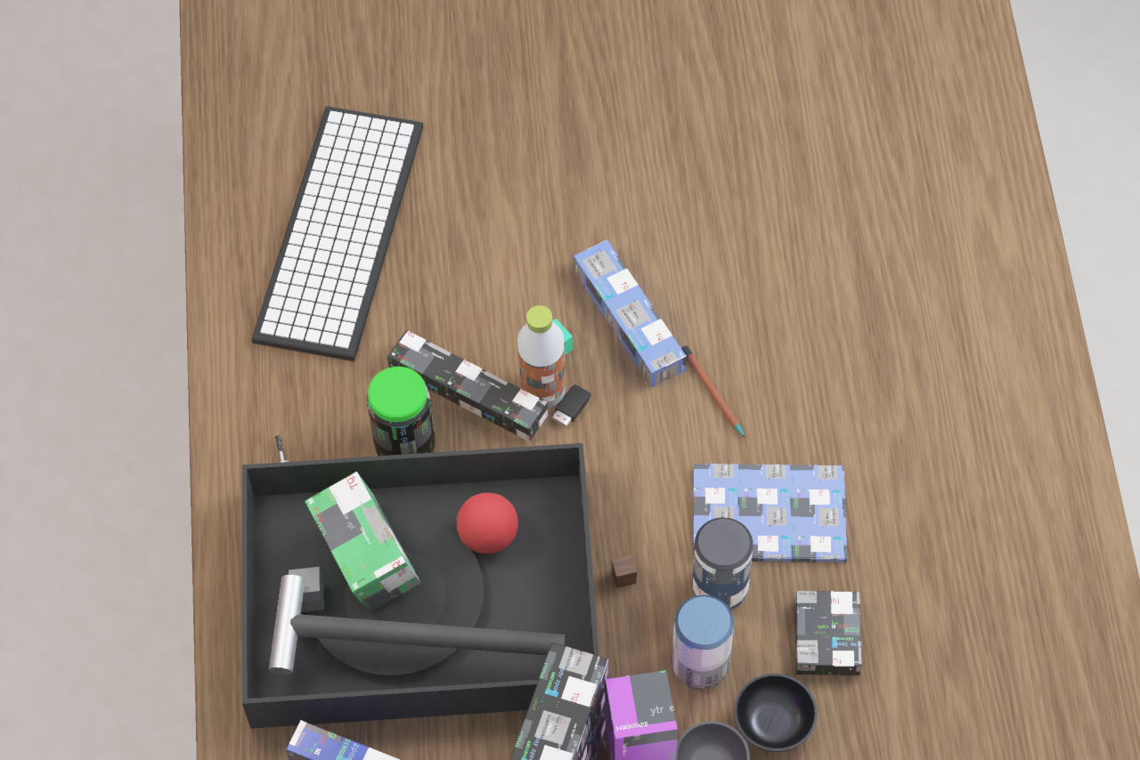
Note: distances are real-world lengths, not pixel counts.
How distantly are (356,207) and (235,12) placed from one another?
1.215 ft

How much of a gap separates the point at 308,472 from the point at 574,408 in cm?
33.2

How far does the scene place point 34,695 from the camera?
382.5cm

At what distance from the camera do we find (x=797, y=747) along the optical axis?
286.0 cm

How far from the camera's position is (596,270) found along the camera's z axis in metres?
3.129

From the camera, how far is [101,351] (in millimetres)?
4118

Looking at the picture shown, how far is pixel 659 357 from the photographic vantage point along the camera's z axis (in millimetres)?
3067

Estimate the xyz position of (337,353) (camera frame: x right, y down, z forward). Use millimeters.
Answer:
(-286, -32, 3106)

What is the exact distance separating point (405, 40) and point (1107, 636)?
120.3cm

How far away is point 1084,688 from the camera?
2889 millimetres

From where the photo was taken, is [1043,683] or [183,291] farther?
[183,291]

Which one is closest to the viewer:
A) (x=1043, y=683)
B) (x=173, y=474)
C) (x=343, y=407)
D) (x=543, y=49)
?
(x=1043, y=683)

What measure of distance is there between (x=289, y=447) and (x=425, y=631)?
1.112ft

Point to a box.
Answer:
[639,717]

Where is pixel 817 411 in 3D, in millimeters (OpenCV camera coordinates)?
(300, 38, 3070)

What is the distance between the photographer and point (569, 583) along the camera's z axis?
116.54 inches

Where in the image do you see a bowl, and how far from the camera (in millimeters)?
(776, 712), 2876 millimeters

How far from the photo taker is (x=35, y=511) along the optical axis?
156.61 inches

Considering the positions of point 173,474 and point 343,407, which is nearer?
point 343,407
